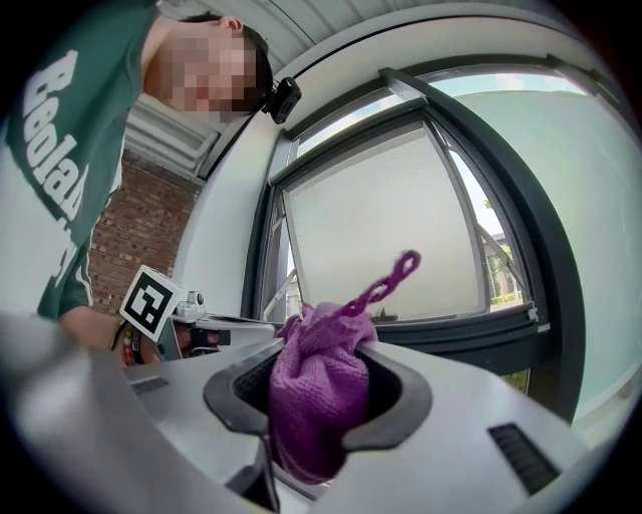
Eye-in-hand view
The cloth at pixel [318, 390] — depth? It's about 0.06m away.
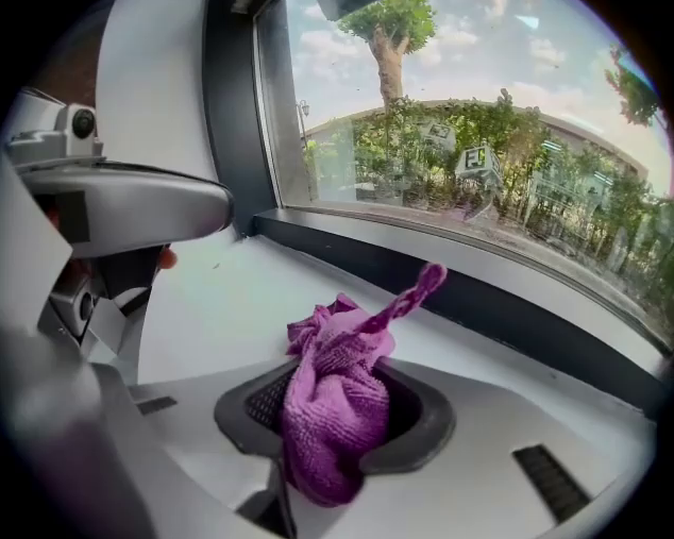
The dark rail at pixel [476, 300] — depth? It's about 0.11m away.
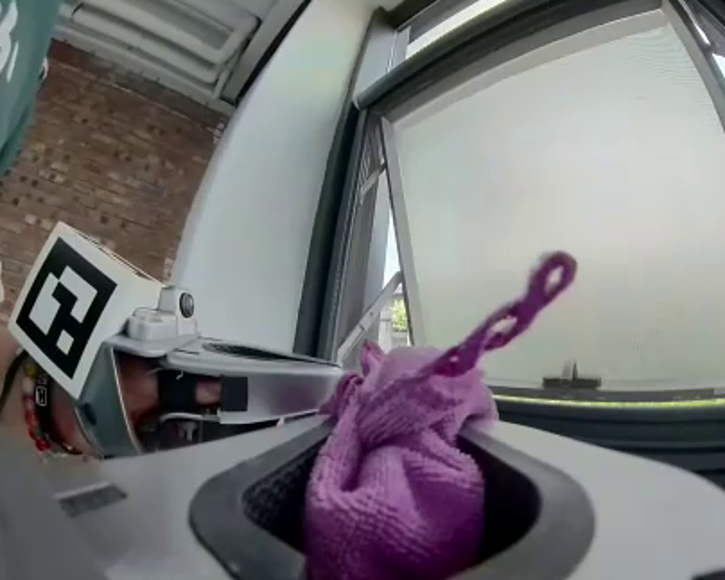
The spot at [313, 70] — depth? It's about 0.65m away.
